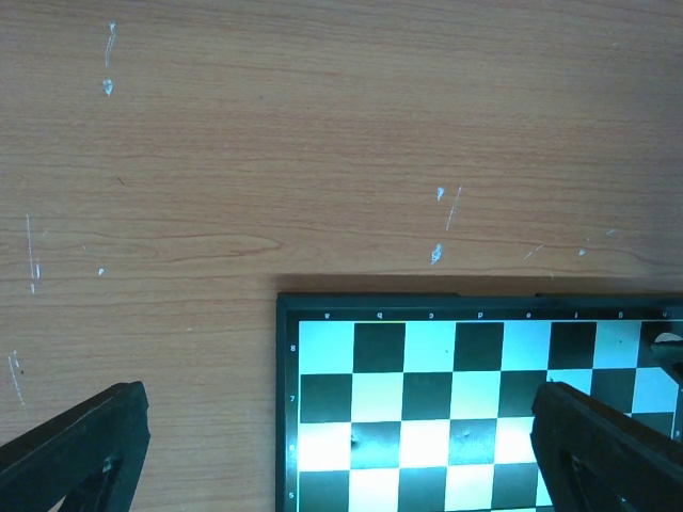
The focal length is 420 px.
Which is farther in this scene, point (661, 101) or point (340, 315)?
point (661, 101)

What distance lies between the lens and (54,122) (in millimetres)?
236

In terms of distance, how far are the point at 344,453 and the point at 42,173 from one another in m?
0.245

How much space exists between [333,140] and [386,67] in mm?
54

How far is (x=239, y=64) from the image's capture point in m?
0.242

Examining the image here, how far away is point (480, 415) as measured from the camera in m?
0.264

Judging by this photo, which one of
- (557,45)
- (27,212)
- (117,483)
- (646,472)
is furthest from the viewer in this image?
(557,45)

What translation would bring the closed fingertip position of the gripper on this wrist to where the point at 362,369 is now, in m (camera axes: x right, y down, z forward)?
(0.014, 0.033, 0.158)

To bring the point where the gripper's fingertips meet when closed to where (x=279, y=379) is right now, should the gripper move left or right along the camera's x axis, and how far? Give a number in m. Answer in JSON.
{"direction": "left", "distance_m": 0.036}

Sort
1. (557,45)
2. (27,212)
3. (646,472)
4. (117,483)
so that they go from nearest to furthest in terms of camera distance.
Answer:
(646,472)
(117,483)
(27,212)
(557,45)

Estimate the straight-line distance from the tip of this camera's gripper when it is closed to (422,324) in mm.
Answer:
166

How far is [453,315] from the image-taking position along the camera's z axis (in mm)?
255

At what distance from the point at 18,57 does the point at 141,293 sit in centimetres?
14.8

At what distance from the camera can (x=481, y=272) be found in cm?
27.1

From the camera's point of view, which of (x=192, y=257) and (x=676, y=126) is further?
(x=676, y=126)

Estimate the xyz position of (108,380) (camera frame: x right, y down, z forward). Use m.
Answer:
(-0.141, 0.075, 0.254)

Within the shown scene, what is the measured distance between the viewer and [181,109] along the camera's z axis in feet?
0.794

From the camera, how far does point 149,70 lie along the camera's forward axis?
23.8 cm

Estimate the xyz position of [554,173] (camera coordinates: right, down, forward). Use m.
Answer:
(0.141, -0.055, 0.269)

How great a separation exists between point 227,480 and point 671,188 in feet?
1.160

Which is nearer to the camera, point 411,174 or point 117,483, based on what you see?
point 117,483

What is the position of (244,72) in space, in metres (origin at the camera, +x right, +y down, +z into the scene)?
(-0.054, -0.109, 0.243)

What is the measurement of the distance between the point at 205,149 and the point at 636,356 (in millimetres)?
304

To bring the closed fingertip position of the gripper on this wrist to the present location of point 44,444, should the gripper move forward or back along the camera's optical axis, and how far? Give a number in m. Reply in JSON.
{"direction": "back", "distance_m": 0.030}

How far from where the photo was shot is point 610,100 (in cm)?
26.7

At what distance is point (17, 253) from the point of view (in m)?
0.241

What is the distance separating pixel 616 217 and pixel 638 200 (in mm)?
19
